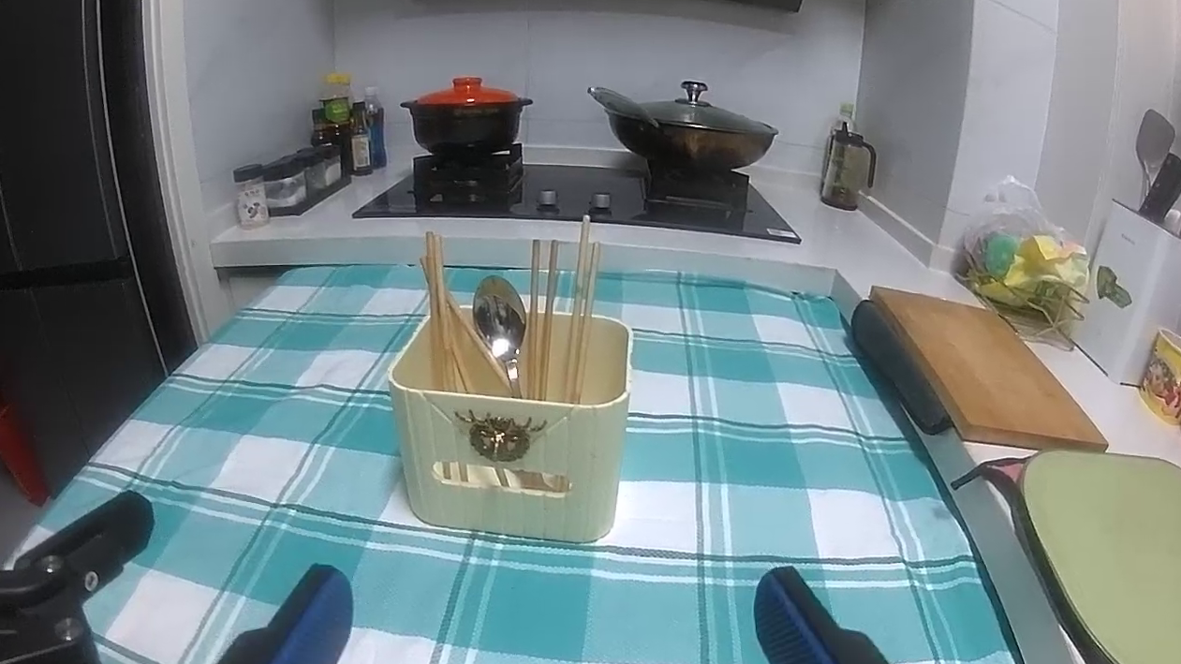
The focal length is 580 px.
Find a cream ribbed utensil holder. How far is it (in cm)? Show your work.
Pixel: (515, 450)
Opposite edges: (397, 428), (625, 428)
Size in pixels = 625 - 397 = 228 px
Actual size ≈ 15.2 cm
Depth = focal length · actual size / size in pixels = 580 · 15.2 / 228 = 38.7 cm
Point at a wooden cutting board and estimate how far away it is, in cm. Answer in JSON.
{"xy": [981, 365], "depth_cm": 49.9}
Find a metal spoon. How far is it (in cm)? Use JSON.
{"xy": [500, 323], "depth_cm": 44.2}
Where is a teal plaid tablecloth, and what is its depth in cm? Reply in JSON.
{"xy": [653, 650], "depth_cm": 34.3}
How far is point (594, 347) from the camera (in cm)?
46.1
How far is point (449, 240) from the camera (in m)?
0.816
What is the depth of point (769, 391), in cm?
58.8
